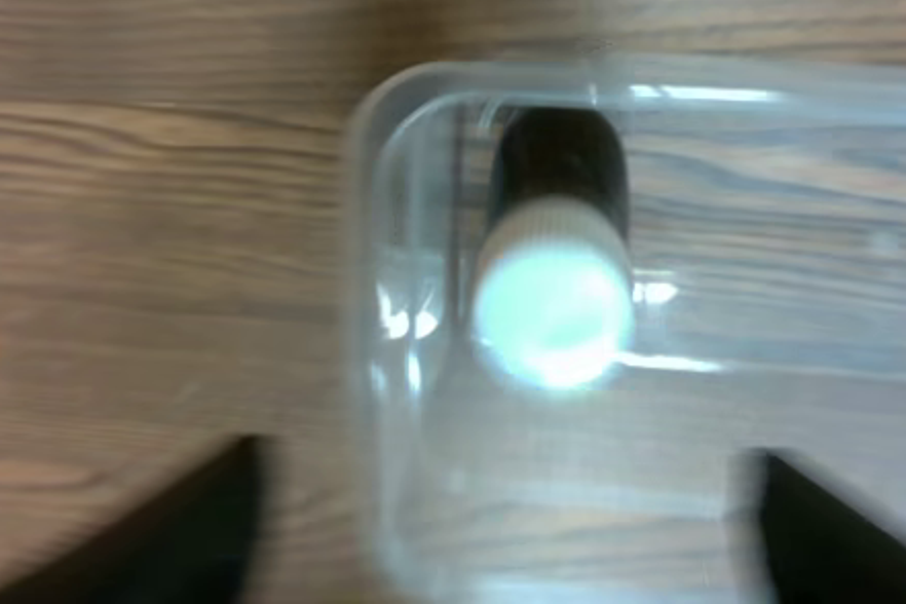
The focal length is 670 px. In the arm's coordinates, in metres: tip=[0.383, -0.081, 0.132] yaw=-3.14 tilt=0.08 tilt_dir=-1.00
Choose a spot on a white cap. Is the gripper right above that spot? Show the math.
White cap: at (551, 294)
Where the gripper would land: (507, 369)
Gap right in the picture ≈ 0.007 m
Gap up in the picture ≈ 0.016 m
Picture right, in the arm's axes = (cos(yaw), sin(yaw)) = (cos(-3.14), sin(-3.14)) = (-1.000, -0.002)
Picture up, in the arm's axes = (-sin(yaw), cos(yaw)) = (0.002, -1.000)
Move = gap right · picture right + gap up · picture up = 0.007 · (-1.000, -0.002) + 0.016 · (0.002, -1.000) = (-0.007, -0.016) m
Goal = tip + move = (0.383, -0.081) + (-0.007, -0.016) = (0.376, -0.097) m
Distance to move = √((-0.007)² + (-0.016)²) = 0.017 m
Lined up (within 0.02 m)? 0.017 < 0.02, so yes
